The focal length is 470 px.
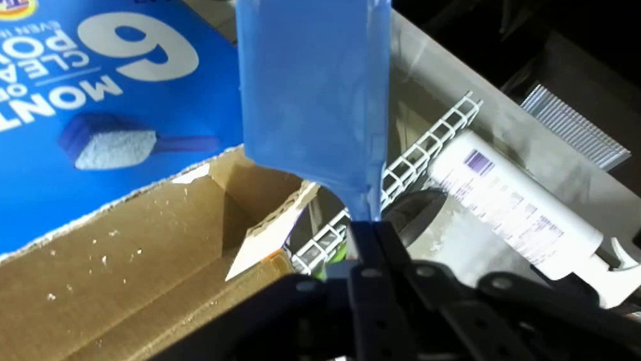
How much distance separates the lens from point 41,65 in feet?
0.96

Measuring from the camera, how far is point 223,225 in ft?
1.58

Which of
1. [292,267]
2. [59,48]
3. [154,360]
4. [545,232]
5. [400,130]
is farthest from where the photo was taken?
[400,130]

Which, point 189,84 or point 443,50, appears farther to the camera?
point 443,50

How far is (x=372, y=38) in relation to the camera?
0.15 meters

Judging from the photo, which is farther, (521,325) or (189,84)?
(189,84)

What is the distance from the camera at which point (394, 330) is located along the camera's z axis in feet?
0.31

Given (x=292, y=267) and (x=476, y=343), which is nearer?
(x=476, y=343)

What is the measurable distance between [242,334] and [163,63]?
283 mm

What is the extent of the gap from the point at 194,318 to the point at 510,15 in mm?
2079

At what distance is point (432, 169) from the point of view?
613 mm

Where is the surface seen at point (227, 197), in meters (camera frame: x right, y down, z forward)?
(-0.104, 0.018, 0.512)

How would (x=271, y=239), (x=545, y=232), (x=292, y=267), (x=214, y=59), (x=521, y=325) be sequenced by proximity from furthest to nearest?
(x=545, y=232) > (x=292, y=267) > (x=271, y=239) > (x=214, y=59) > (x=521, y=325)

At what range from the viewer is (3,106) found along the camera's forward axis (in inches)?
10.32

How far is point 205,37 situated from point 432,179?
0.38 meters

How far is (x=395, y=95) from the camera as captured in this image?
963 mm

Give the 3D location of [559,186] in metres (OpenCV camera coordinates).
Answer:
(0.450, 0.013, 0.916)

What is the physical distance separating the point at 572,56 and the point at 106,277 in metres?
2.83

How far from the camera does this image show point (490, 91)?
0.96 m

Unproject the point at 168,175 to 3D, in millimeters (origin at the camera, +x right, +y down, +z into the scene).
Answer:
(-89, -3, 266)

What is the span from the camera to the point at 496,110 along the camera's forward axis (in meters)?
0.95

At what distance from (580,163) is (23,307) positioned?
92.0 centimetres
